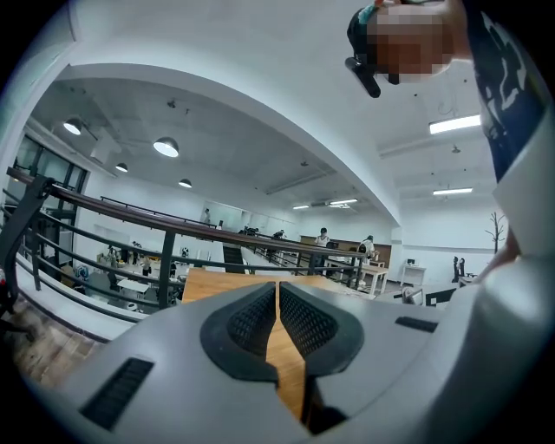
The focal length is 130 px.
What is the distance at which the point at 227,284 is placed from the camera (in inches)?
22.19

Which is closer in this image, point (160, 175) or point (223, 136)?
point (223, 136)

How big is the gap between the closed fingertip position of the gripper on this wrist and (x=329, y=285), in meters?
0.911

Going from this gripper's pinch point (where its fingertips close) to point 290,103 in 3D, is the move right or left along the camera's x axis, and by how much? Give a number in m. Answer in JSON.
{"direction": "right", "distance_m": 0.145}

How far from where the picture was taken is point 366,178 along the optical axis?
6.559 ft

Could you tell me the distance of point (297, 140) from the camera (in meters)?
1.386

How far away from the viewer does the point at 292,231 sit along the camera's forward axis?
20.817 ft

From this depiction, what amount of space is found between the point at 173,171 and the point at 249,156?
3.587m

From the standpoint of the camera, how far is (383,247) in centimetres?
428.1

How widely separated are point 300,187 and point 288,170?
1.215 meters

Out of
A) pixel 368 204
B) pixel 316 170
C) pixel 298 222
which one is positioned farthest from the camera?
pixel 298 222

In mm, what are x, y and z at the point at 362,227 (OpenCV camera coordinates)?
(3564, 337, 4810)

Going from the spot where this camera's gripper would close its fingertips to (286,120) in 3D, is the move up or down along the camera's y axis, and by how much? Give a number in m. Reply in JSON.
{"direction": "up", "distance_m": 1.041}

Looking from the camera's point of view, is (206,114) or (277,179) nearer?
(206,114)

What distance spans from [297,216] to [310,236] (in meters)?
1.346

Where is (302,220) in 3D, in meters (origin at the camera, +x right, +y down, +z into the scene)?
(1.330, 0.063, 6.562)

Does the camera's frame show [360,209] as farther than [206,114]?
Yes

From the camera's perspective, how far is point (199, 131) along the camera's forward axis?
3139mm

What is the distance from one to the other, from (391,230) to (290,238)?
434.7cm

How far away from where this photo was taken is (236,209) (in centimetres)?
626.1

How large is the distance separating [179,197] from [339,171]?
644.6cm

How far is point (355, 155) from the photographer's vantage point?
184.3 centimetres

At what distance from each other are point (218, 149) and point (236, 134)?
1146mm

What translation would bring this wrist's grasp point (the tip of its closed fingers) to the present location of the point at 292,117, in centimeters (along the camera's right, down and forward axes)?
(16.4, -110.0, 103.3)

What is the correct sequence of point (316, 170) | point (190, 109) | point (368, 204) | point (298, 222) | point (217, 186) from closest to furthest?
point (190, 109) < point (316, 170) < point (368, 204) < point (217, 186) < point (298, 222)

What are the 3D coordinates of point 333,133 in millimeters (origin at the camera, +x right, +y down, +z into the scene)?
(790, -1189, 1531)

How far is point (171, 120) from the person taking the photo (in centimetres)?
256.3
